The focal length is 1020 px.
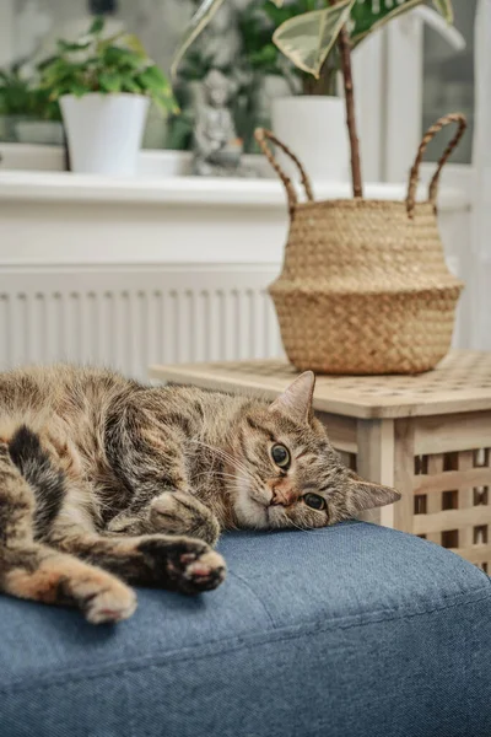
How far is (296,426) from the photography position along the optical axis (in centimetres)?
137

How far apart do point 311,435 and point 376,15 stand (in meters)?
1.49

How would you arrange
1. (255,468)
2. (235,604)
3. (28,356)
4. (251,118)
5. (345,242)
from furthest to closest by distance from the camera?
(251,118) > (28,356) > (345,242) > (255,468) > (235,604)

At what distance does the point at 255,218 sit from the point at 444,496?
1203 millimetres

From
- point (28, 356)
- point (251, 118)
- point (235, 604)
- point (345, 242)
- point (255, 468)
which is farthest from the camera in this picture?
point (251, 118)

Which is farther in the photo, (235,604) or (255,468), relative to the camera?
(255,468)

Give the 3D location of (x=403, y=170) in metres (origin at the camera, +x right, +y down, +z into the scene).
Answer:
(0.45, -0.56, 2.88)

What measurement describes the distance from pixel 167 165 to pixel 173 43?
1.03 feet

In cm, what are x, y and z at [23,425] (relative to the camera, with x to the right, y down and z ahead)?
(-26, 7, 118)

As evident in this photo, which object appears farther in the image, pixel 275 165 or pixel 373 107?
pixel 373 107

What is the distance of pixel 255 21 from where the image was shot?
269cm

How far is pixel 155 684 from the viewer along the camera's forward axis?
0.94 meters

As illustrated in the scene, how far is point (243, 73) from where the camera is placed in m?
2.72

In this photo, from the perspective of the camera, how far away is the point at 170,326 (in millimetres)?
2432

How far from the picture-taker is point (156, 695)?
0.94 m

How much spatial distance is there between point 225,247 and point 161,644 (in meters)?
1.67

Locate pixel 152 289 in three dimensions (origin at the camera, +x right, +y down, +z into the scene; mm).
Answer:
(-217, -186, 2395)

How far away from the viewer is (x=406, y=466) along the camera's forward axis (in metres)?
1.45

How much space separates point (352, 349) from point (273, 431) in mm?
425

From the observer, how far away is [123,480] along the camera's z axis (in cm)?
128

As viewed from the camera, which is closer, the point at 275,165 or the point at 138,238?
the point at 275,165

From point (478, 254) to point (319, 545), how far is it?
1.62 meters

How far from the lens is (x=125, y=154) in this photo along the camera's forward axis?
2.39m
